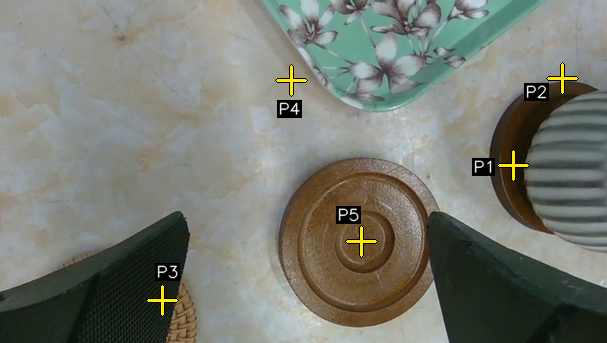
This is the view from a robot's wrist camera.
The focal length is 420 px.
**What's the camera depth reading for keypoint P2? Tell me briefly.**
Around 29.7 cm.

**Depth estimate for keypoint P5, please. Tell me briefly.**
About 26.9 cm.

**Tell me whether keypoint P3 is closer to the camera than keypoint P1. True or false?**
True.

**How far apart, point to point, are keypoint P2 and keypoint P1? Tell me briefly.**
Straight line: 7.9 cm.

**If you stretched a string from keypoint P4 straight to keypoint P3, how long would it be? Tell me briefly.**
Somewhere around 17.2 cm.

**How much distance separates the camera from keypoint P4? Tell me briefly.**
Looks like 26.1 cm.

